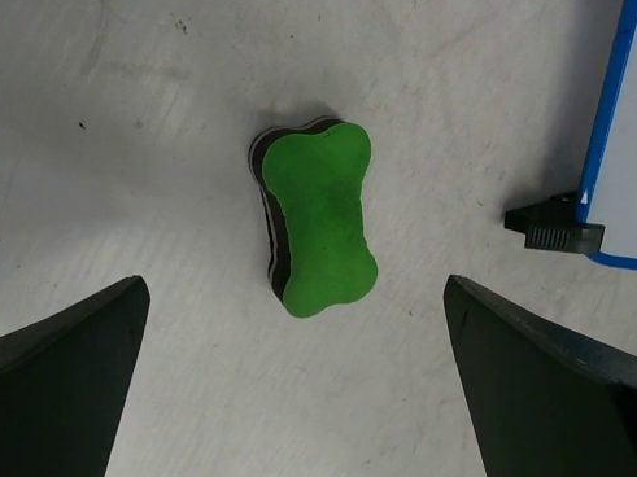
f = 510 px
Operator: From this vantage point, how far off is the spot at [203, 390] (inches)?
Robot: 8.3 inches.
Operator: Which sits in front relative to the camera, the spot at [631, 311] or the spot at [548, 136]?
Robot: The spot at [548, 136].
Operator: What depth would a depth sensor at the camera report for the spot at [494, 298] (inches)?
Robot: 4.9 inches.
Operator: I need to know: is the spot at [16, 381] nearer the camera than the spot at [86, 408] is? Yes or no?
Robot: Yes.
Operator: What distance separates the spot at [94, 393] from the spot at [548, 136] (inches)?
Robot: 8.4 inches.
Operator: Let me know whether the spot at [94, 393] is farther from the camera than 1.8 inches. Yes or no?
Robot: Yes.
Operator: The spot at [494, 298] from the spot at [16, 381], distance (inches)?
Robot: 4.0 inches.
